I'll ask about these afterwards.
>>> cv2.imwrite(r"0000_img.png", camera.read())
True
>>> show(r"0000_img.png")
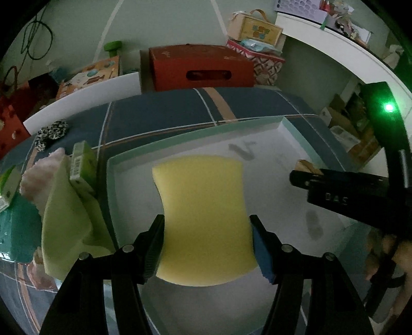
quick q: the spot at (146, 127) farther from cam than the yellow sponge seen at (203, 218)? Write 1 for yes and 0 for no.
1
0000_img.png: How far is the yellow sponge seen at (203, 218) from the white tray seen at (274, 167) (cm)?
16.6 cm
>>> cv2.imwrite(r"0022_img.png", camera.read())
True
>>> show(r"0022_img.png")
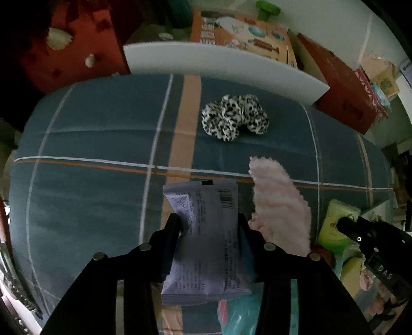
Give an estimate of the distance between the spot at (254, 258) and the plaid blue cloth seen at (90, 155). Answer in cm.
20.3 cm
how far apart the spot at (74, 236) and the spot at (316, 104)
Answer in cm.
55.5 cm
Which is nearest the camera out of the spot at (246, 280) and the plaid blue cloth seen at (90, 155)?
the spot at (246, 280)
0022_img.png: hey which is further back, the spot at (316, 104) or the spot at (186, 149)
the spot at (316, 104)
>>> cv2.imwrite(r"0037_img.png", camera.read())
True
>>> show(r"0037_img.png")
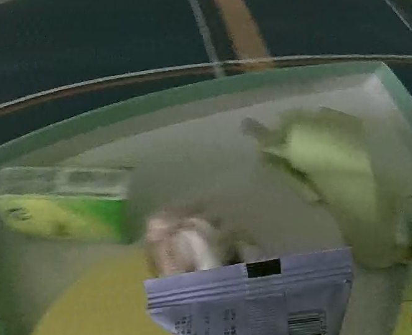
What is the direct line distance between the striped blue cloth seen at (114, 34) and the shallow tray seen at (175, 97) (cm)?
10.9 cm
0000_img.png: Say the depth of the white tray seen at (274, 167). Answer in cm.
22.2 cm
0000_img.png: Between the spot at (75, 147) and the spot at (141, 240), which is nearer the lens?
the spot at (141, 240)
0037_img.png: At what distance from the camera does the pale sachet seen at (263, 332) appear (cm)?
9.7 cm
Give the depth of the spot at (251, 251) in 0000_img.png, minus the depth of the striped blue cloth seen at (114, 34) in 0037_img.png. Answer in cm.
-20.0 cm
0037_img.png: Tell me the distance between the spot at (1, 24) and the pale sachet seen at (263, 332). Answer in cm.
33.2 cm
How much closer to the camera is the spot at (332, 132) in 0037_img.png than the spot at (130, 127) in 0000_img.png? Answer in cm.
5.8 cm
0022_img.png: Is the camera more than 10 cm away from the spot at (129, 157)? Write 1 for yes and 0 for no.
1
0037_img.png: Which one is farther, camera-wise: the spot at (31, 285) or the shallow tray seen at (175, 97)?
the shallow tray seen at (175, 97)
